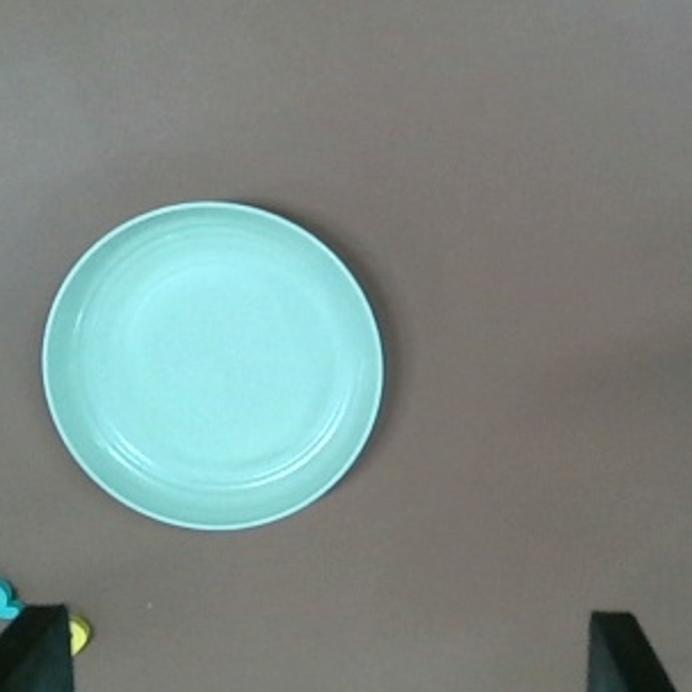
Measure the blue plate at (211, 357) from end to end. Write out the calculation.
Physical size ~ 19.9 cm
Edges: (44, 366), (382, 366)
Size in the image = 382 - 44 = 338 px
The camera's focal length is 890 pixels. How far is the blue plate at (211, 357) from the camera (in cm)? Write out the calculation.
Distance from the camera = focal length * physical size / size in the image = 890 * 19.9 / 338 = 52.4 cm
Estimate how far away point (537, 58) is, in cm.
51.2
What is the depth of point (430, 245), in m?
0.53
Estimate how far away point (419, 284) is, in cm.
53.6
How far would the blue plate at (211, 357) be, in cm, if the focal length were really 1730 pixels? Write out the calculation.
Distance from the camera = focal length * physical size / size in the image = 1730 * 19.9 / 338 = 101.9 cm
